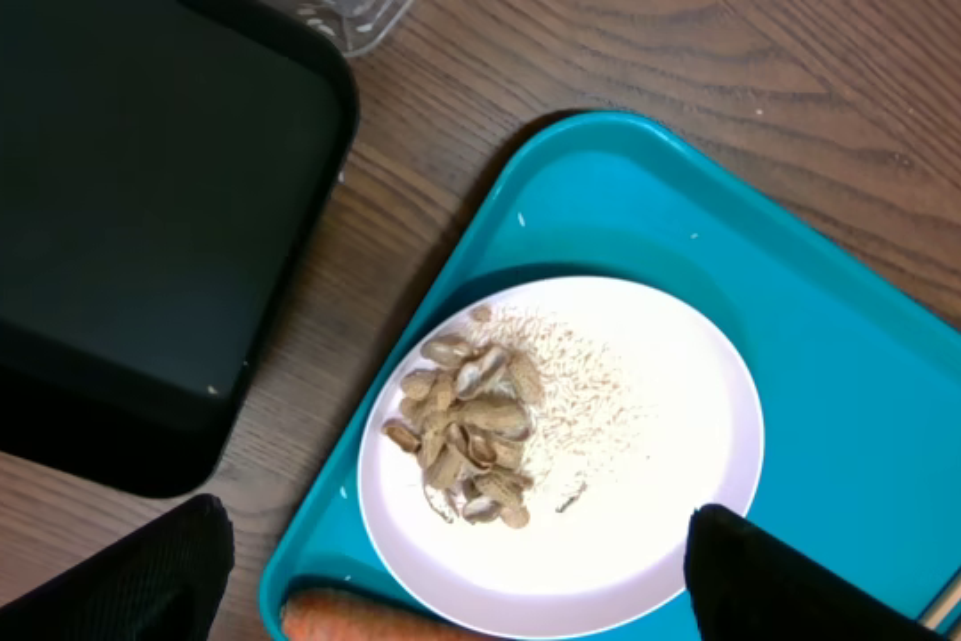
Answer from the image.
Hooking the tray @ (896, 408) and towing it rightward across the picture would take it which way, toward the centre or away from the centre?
away from the centre

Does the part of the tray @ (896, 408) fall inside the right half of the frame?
yes

